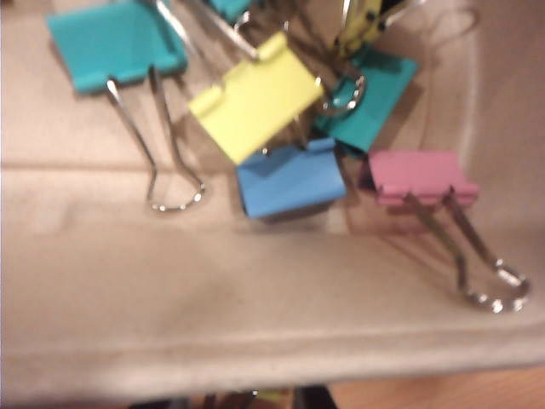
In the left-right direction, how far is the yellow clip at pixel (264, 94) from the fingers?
0.2 inches to the right
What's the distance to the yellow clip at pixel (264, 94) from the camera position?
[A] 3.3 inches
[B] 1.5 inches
[A]
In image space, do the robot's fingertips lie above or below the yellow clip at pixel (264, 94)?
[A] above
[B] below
[B]
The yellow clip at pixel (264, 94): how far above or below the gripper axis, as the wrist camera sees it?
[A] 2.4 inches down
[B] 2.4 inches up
[B]
